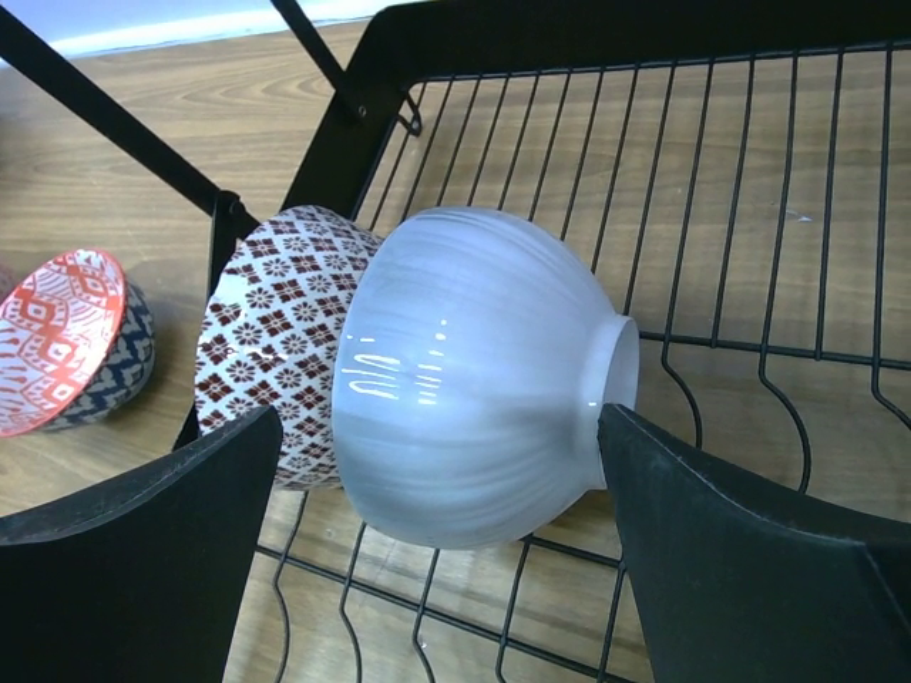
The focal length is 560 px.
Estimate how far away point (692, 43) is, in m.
0.268
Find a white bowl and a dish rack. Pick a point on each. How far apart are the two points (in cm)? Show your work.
White bowl: at (486, 349), depth ≈ 14.5 cm
Dish rack: at (543, 110), depth ≈ 32.3 cm
Difference in the image plane ≈ 14.3 cm
Depth difference = 32.3 - 14.5 = 17.8 cm
Distance = √(difference in the image plane² + depth difference²) = √(14.3² + 17.8²) = 22.8 cm
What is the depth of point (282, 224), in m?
0.197
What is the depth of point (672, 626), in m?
0.099
